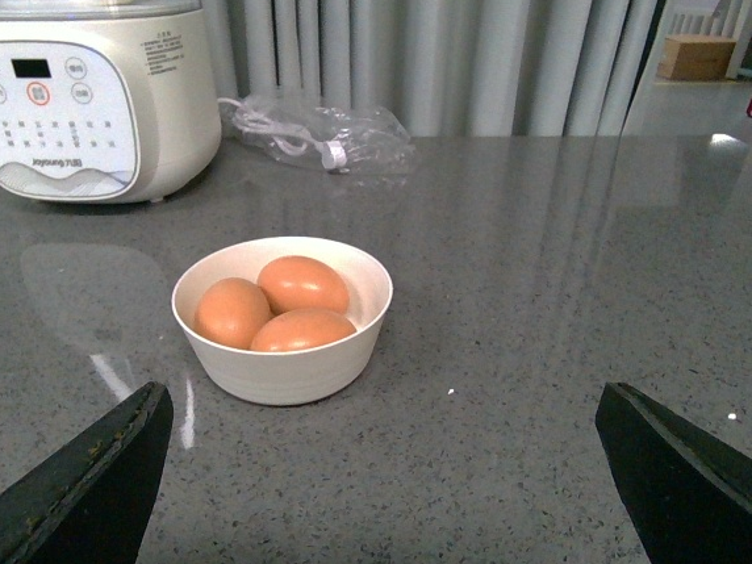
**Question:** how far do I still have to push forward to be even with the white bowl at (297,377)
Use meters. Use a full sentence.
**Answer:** The along-axis distance from the fingertips to the white bowl at (297,377) works out to 0.117m.

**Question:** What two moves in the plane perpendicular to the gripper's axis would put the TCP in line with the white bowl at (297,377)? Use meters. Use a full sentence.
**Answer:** In the gripper's frame, pointing the fingers straight at the white bowl at (297,377) calls for a shift of 0.025m to the left and 0.096m down.

